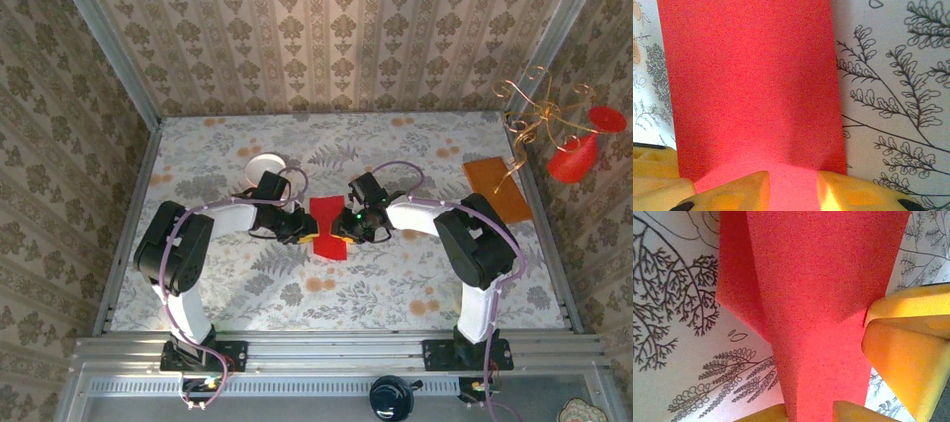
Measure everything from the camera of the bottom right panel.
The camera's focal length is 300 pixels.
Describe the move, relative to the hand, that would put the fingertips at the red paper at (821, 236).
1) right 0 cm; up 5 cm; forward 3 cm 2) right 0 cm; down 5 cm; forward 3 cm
1
